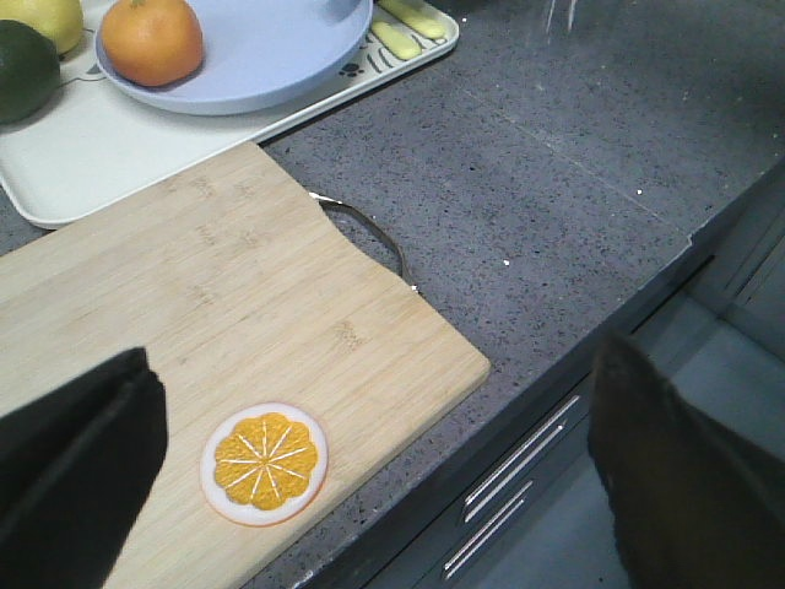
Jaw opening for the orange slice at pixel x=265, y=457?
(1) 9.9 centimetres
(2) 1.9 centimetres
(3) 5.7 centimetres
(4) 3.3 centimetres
3
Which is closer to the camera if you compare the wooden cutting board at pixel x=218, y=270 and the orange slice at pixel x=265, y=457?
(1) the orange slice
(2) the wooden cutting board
1
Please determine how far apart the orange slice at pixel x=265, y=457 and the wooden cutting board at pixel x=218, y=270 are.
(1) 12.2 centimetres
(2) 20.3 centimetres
1
